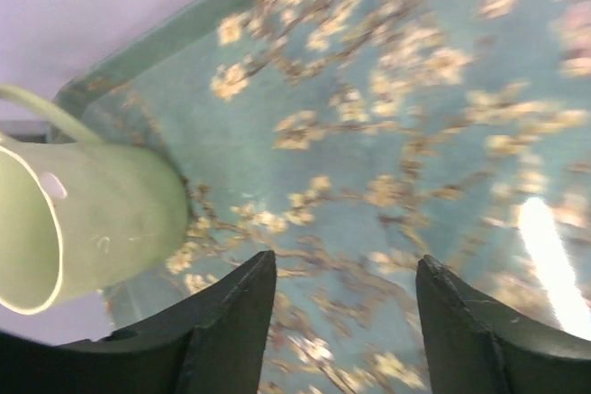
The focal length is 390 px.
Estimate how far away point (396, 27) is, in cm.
19.2
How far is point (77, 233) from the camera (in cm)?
18.6
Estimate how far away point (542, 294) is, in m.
0.190
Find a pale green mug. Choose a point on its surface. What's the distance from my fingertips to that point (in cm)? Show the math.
Where the fingertips would meet: at (342, 265), depth ~ 14.9 cm
Pale green mug: at (72, 209), depth ~ 18.5 cm
Ahead = object depth - fingertip depth = 18.5 - 14.9 = 3.6 cm
Right of the fingertips ~ -12.9 cm
Down from the fingertips ~ -2.2 cm
Distance = sqrt(ahead**2 + right**2 + down**2) = sqrt(3.6**2 + (-12.9)**2 + (-2.2)**2) = 13.6 cm
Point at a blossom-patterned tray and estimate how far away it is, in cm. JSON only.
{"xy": [480, 132], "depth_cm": 18.7}
